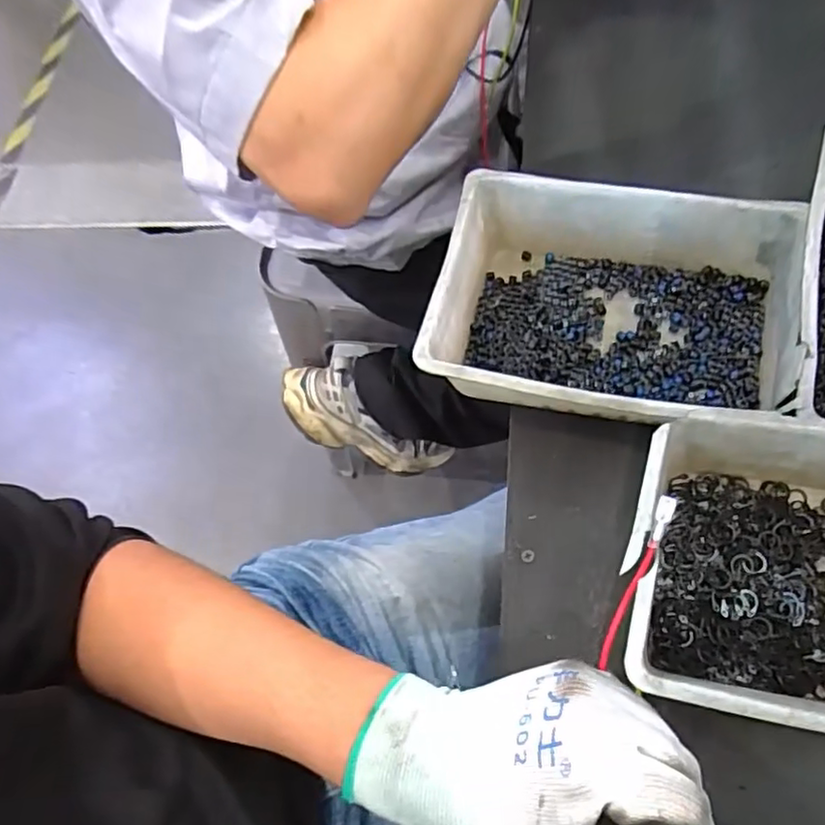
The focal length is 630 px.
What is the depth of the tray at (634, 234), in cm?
37.1
